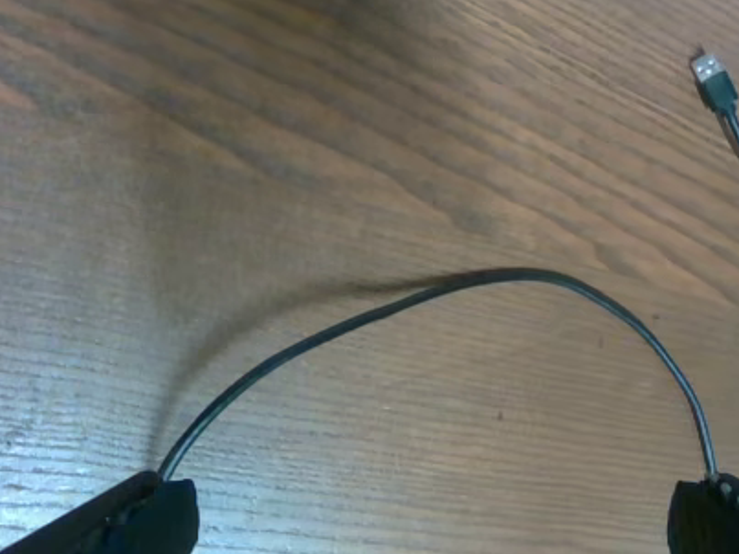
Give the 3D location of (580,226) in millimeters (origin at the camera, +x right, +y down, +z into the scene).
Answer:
(105, -25, 286)

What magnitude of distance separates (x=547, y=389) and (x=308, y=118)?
0.165m

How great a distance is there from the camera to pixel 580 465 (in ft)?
0.940

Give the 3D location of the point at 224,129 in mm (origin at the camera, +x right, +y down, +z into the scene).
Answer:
(-54, -56, 235)

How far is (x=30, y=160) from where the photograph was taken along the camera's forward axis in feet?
0.707

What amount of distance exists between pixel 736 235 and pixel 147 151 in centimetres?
30.5

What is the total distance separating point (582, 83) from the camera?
0.939ft

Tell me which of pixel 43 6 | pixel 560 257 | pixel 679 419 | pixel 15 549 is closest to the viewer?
pixel 15 549

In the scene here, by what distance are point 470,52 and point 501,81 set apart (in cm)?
2.0

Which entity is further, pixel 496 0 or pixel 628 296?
pixel 628 296

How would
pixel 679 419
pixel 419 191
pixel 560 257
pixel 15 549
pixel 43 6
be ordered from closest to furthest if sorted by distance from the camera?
pixel 15 549
pixel 43 6
pixel 419 191
pixel 560 257
pixel 679 419

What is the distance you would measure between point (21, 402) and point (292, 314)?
0.096m

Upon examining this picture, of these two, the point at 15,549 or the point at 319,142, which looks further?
the point at 319,142

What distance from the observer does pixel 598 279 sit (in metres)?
0.289

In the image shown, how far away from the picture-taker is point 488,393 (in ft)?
0.887

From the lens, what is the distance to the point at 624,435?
0.295 meters

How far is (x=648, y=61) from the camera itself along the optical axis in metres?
0.299

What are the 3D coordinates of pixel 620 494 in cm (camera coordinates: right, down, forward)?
(13.2, 11.4, 29.5)

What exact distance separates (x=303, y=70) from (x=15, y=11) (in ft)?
0.316

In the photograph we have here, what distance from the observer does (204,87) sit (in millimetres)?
233

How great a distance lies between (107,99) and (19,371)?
0.098m

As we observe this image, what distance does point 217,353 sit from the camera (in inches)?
9.21

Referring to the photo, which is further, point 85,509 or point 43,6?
point 43,6
